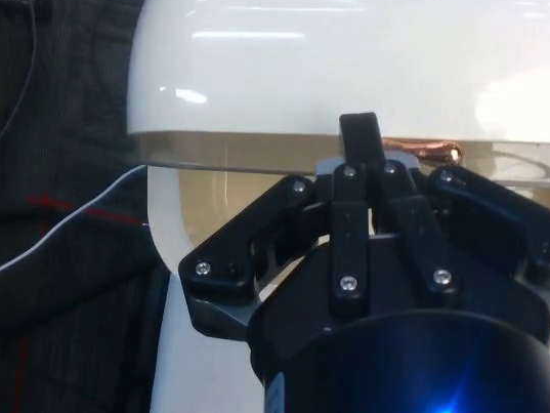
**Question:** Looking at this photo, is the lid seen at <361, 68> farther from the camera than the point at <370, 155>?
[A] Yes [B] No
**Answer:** A

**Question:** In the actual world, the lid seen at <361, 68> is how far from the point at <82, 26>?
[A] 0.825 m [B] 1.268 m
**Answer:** B

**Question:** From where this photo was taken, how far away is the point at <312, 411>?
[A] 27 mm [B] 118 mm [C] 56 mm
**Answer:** B

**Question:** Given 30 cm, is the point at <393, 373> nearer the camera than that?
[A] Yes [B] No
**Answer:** A

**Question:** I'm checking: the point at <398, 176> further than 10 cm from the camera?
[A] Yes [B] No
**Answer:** A

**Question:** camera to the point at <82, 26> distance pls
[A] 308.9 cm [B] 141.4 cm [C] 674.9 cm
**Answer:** B

